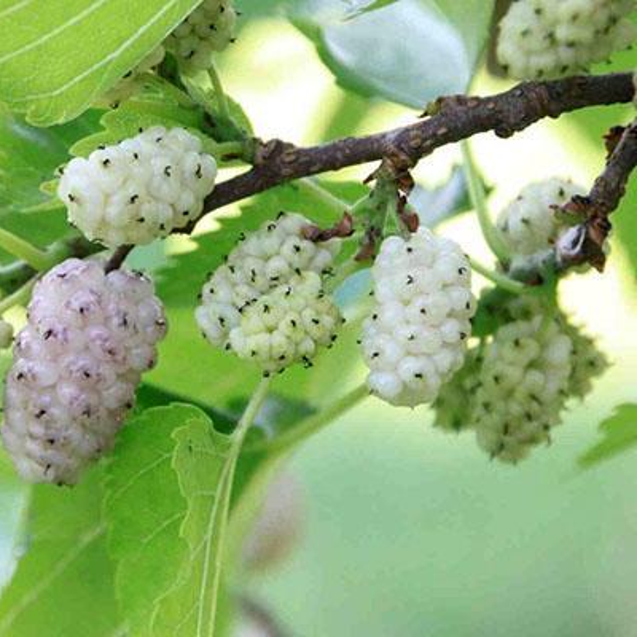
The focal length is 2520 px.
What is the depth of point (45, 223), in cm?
31.3
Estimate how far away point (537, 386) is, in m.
0.288
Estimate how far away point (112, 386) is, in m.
0.271
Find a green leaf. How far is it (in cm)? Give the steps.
Pixel: (152, 523)
Opposite edges: (137, 634), (155, 408)
Apparent size = √((155 - 137)² + (634 - 408)²) = 227 px
Real size ≈ 2.5 cm
Depth = focal length · real size / apparent size = 2520 · 2.5 / 227 = 27.8 cm
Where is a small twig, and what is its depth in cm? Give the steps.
Pixel: (425, 131)
Opposite edges: (206, 201), (633, 77)
Apparent size = √((633 - 206)² + (201 - 77)²) = 445 px
Real size ≈ 4.7 cm
Depth = focal length · real size / apparent size = 2520 · 4.7 / 445 = 26.6 cm
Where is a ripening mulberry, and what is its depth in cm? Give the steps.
Pixel: (78, 368)
Opposite edges: (34, 480), (115, 271)
Apparent size = √((115 - 34)² + (480 - 271)²) = 224 px
Real size ≈ 2.4 cm
Depth = focal length · real size / apparent size = 2520 · 2.4 / 224 = 27.0 cm
